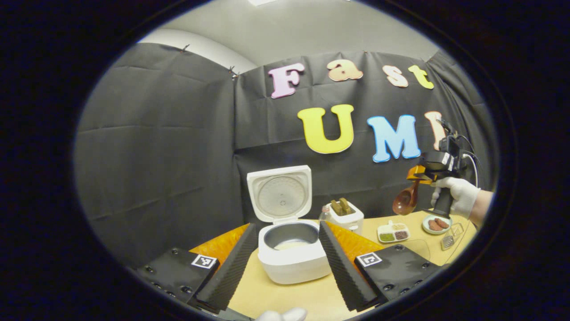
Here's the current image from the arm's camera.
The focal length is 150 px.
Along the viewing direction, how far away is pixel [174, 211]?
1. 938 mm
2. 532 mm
2
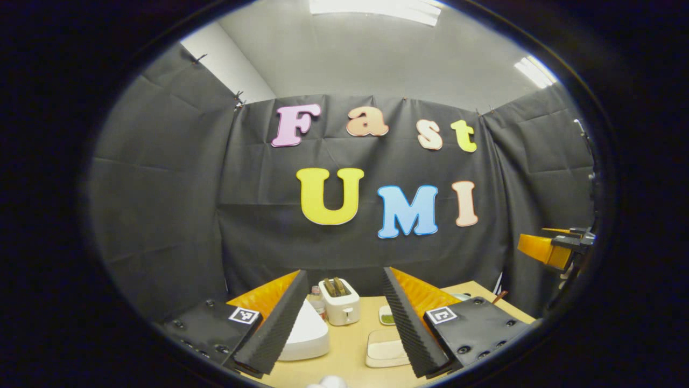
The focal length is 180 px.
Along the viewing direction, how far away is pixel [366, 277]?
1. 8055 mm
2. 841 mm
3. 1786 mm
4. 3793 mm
2
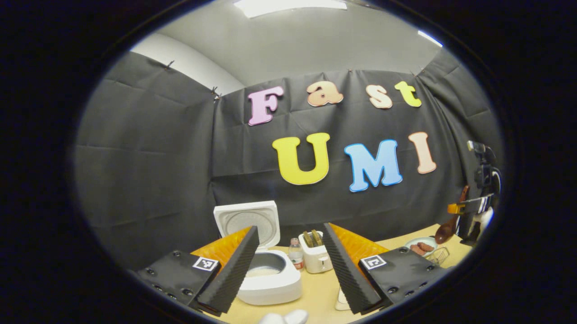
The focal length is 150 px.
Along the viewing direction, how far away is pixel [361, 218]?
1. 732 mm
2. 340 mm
1
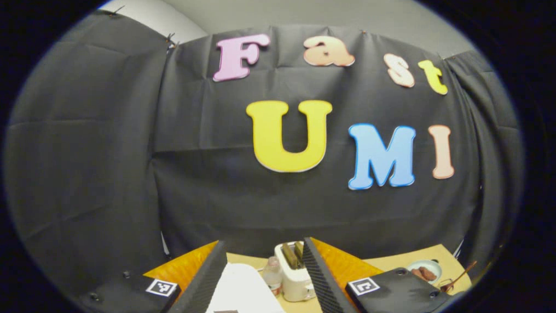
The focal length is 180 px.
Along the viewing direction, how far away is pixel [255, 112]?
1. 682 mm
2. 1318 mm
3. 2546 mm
1
